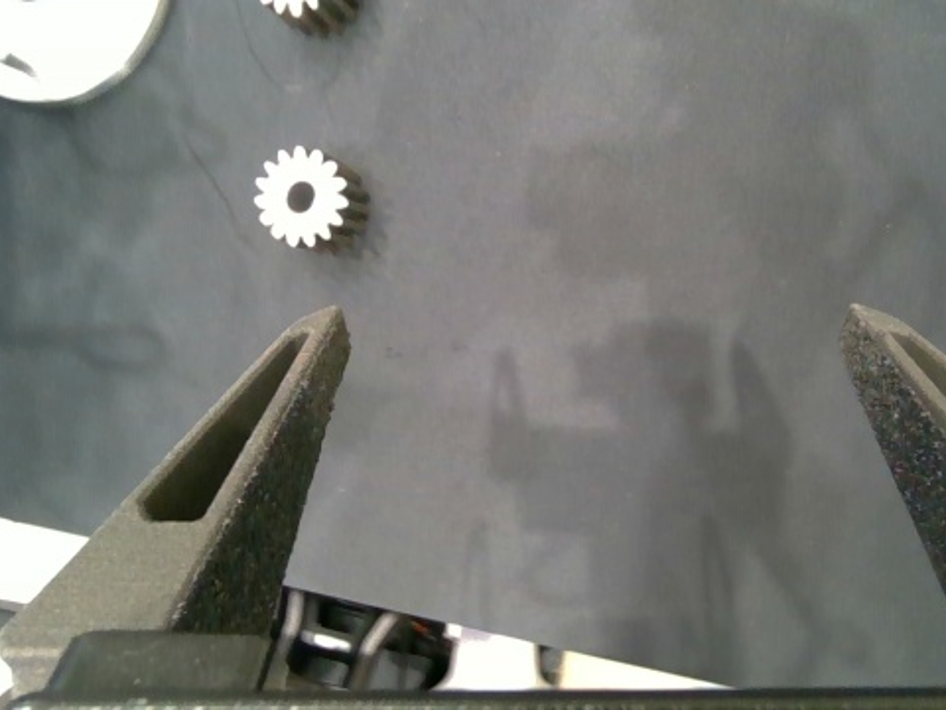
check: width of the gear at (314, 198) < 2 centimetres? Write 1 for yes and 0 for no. 0
